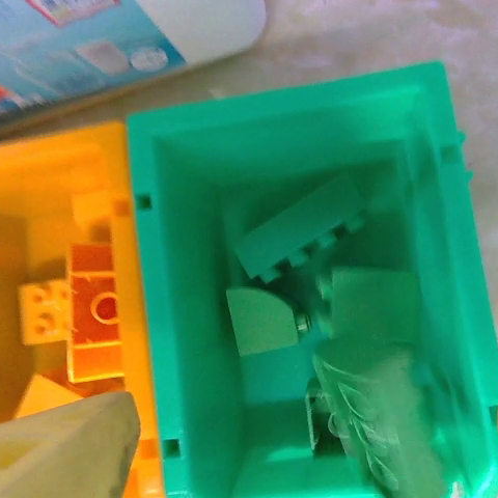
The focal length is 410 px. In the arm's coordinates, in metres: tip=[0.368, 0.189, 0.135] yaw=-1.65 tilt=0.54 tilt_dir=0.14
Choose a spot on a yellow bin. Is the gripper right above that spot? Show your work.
Yellow bin: pixel (37, 166)
Going straight down, the gripper lands at: (338, 359)
Gap right in the picture ≈ -0.120 m
Gap up in the picture ≈ 0.080 m
Picture right, in the arm's axes = (cos(yaw), sin(yaw)) = (cos(-1.65), sin(-1.65)) = (-0.079, -0.997)
Picture up, in the arm's axes = (-sin(yaw), cos(yaw)) = (0.997, -0.079)
Move = gap right × picture right + gap up × picture up = -0.120 × (-0.079, -0.997) + 0.080 × (0.997, -0.079) = (0.089, 0.113) m
Goal = tip + move = (0.368, 0.189) + (0.089, 0.113) = (0.457, 0.302) m
Length of the move = √(0.089² + 0.113²) = 0.144 m
Lined up (within 0.02 m)? 0.144 ≥ 0.02, so no
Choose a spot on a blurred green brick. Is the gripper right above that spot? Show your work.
Blurred green brick: pixel (390, 415)
Going straight down, the gripper lands at: (338, 359)
Gap right in the picture ≈ 0.020 m
Gap up in the picture ≈ -0.019 m
Picture right, in the arm's axes = (cos(yaw), sin(yaw)) = (cos(-1.65), sin(-1.65)) = (-0.079, -0.997)
Picture up, in the arm's axes = (-sin(yaw), cos(yaw)) = (0.997, -0.079)
Move = gap right × picture right + gap up × picture up = 0.020 × (-0.079, -0.997) + (-0.019) × (0.997, -0.079) = (-0.021, -0.018) m
Goal = tip + move = (0.368, 0.189) + (-0.021, -0.018) = (0.347, 0.171) m
Length of the move = √((-0.021)² + (-0.018)²) = 0.028 m
Lined up (within 0.02 m)? 0.028 ≥ 0.02, so no
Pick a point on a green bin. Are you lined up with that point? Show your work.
Green bin: pixel (286, 104)
Going straight down, the gripper lands at: (338, 359)
Gap right in the picture ≈ -0.015 m
Gap up in the picture ≈ 0.096 m
Picture right, in the arm's axes = (cos(yaw), sin(yaw)) = (cos(-1.65), sin(-1.65)) = (-0.079, -0.997)
Picture up, in the arm's axes = (-sin(yaw), cos(yaw)) = (0.997, -0.079)
Move = gap right × picture right + gap up × picture up = -0.015 × (-0.079, -0.997) + 0.096 × (0.997, -0.079) = (0.097, 0.007) m
Goal = tip + move = (0.368, 0.189) + (0.097, 0.007) = (0.465, 0.196) m
Length of the move = √(0.097² + 0.007²) = 0.097 m
Lined up (within 0.02 m)? 0.097 ≥ 0.02, so no
